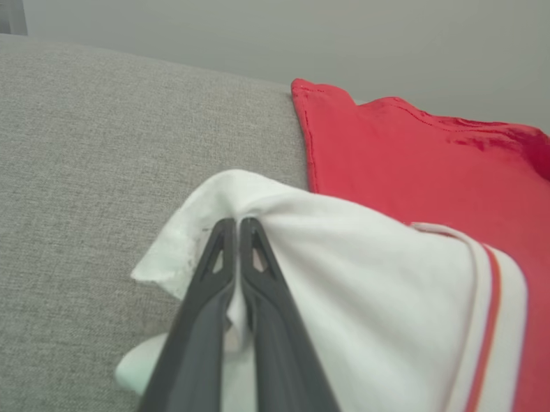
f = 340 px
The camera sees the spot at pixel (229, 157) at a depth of two hundred twenty millimetres.
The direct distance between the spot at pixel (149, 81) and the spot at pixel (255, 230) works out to two hundred thirty-two millimetres.
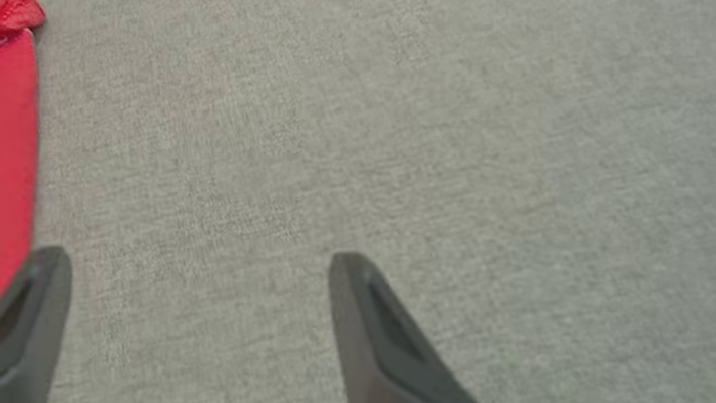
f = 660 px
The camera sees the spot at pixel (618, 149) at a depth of two hundred twenty-eight millimetres.
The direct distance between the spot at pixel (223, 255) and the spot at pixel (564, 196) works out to one hundred one millimetres.
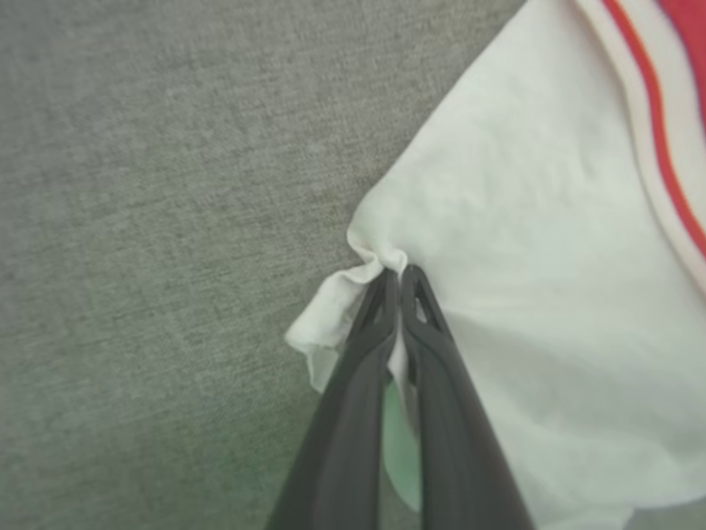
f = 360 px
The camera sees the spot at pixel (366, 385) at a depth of sixty-seven millimetres.
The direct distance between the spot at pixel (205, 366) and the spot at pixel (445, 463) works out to sixty-three millimetres.
